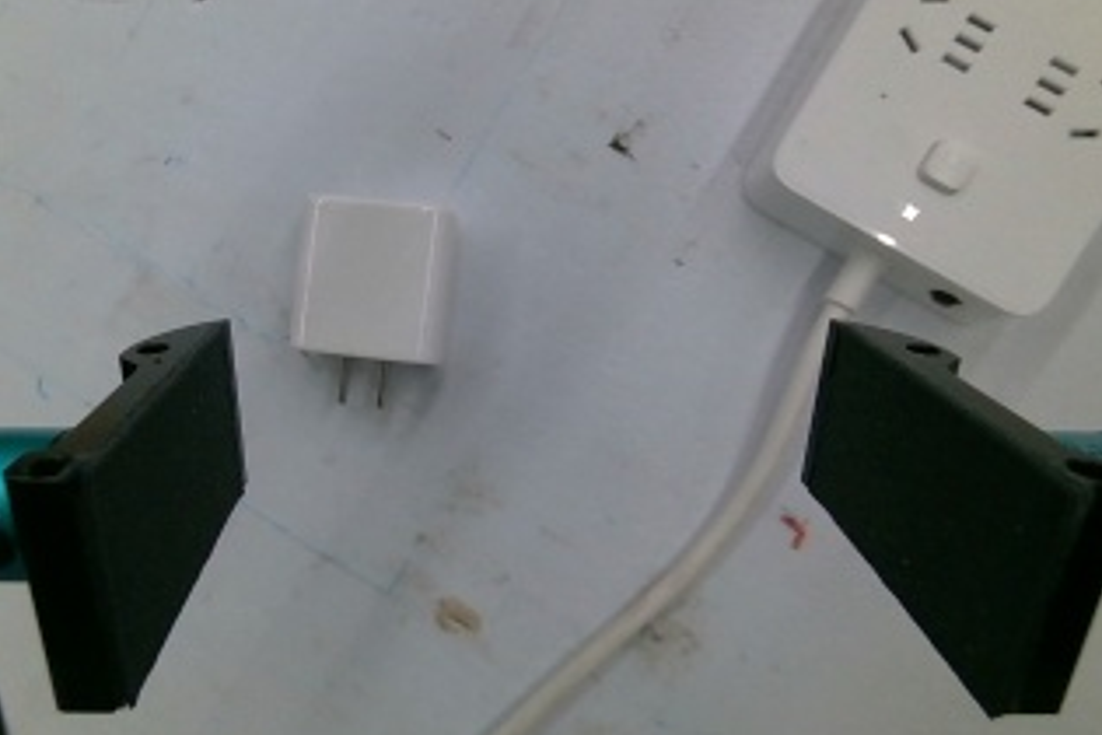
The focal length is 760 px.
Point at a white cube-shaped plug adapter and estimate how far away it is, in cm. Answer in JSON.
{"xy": [379, 243], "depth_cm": 23.5}
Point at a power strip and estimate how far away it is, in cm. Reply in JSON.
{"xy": [995, 85], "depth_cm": 21.1}
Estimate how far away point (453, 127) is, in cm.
25.4
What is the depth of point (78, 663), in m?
0.073
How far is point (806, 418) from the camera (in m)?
0.242
